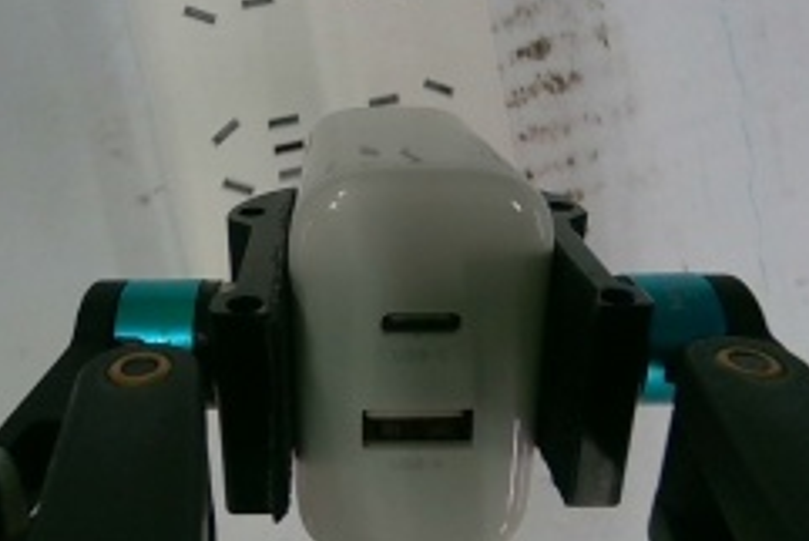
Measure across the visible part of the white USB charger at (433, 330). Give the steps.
Actual span ≈ 3.0 cm
Edge pixels: (297, 330), (542, 330)
Span in pixels = 542 - 297 = 245 px
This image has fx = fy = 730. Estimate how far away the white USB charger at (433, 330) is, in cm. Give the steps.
Distance from the camera = focal length · actual span / span in pixels = 730 · 3.0 / 245 = 8.9 cm
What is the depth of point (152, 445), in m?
0.06
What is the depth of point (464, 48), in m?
0.18
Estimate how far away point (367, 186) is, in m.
0.08
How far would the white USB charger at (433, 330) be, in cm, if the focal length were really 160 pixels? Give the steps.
Distance from the camera = focal length · actual span / span in pixels = 160 · 3.0 / 245 = 2.0 cm
